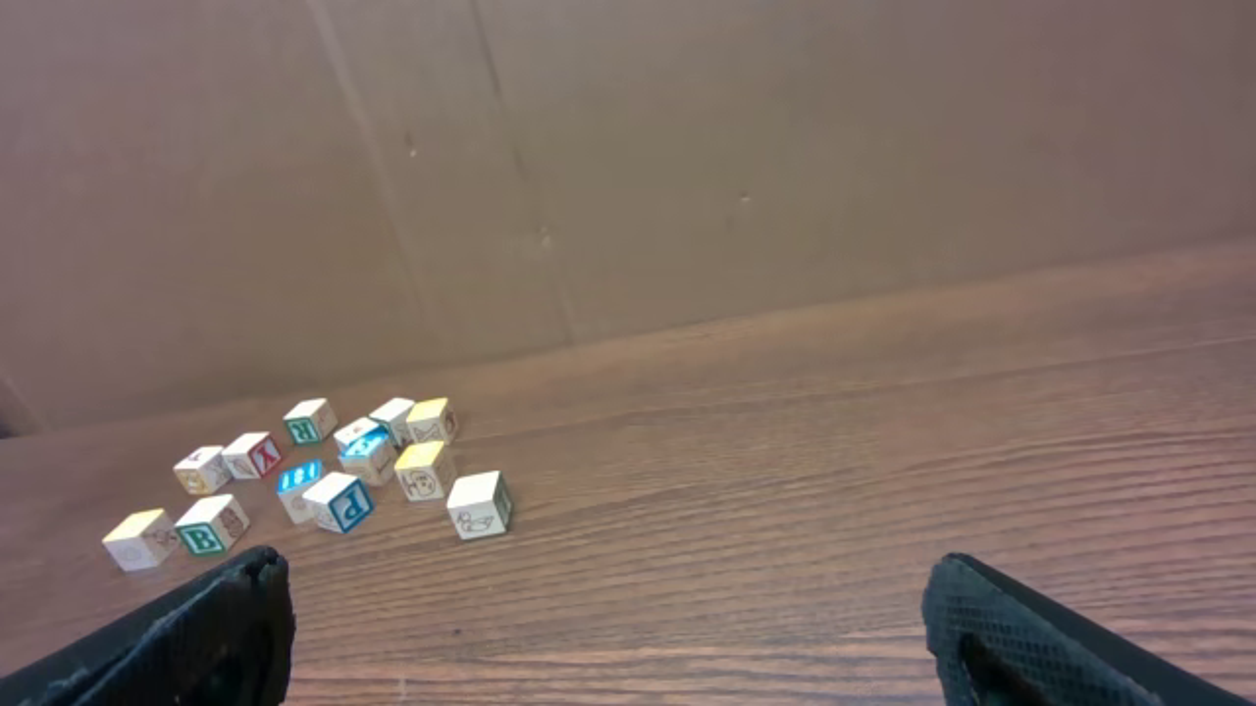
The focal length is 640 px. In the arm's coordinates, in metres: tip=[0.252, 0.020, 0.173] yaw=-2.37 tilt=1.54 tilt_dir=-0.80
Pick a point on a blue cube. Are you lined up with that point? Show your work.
Blue cube: pixel (338, 504)
Going straight down, the gripper lands: below the image
Error right in the image ≈ -0.245 m
Error up in the image ≈ 0.282 m
Image right, in the arm's axes = (cos(yaw), sin(yaw)) = (cos(-2.37), sin(-2.37)) = (-0.717, -0.697)
Image up, in the arm's axes = (-sin(yaw), cos(yaw)) = (0.697, -0.717)
Move = error right × image right + error up × image up = -0.245 × (-0.717, -0.697) + 0.282 × (0.697, -0.717) = (0.372, -0.031) m
Goal = tip + move = (0.252, 0.020) + (0.372, -0.031) = (0.624, -0.011) m
Distance to move = √(0.372² + (-0.031)²) = 0.373 m
Lined up (within 0.02 m)? 0.373 ≥ 0.02, so no
